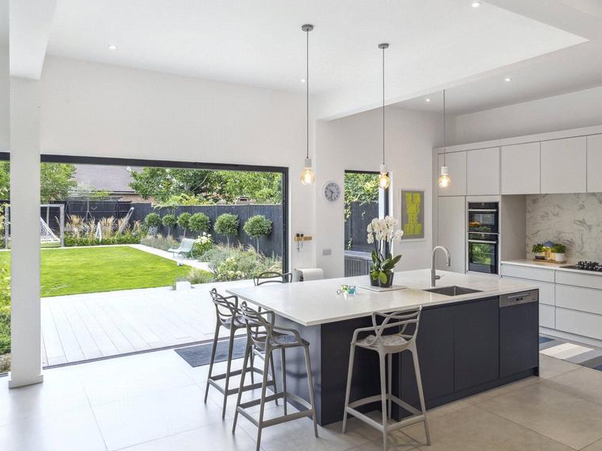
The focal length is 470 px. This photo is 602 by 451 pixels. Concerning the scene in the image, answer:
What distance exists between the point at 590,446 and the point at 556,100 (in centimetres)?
426

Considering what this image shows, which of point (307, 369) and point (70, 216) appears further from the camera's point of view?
point (70, 216)

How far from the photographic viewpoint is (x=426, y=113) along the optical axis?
273 inches

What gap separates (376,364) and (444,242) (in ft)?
12.6

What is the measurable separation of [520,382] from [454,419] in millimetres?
1059

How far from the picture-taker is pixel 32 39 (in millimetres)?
3234

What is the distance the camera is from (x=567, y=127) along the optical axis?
5.55 metres

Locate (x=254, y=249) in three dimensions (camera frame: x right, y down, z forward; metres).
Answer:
(-0.56, 0.29, 5.93)

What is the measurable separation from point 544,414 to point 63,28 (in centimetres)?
477

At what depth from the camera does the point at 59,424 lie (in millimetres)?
3492

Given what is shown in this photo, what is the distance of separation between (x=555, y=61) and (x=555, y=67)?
22cm

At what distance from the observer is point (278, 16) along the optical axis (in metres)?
3.57

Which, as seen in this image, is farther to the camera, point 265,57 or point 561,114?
point 561,114

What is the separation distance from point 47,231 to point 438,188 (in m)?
5.05

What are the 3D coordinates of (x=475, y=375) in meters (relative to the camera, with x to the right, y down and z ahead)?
(1.41, 1.21, 3.77)

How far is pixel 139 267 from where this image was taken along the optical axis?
5.36 metres

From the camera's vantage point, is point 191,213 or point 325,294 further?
point 191,213

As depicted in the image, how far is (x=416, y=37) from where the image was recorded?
4.00 m

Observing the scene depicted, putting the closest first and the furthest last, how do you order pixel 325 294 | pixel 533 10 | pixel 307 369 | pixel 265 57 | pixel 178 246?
pixel 533 10
pixel 307 369
pixel 325 294
pixel 265 57
pixel 178 246

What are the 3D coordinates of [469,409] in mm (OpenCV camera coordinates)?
(1276, 1395, 3551)

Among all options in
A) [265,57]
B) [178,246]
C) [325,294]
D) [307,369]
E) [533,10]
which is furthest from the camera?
[178,246]

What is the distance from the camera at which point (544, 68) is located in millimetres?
4583

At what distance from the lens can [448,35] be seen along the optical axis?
12.9 feet
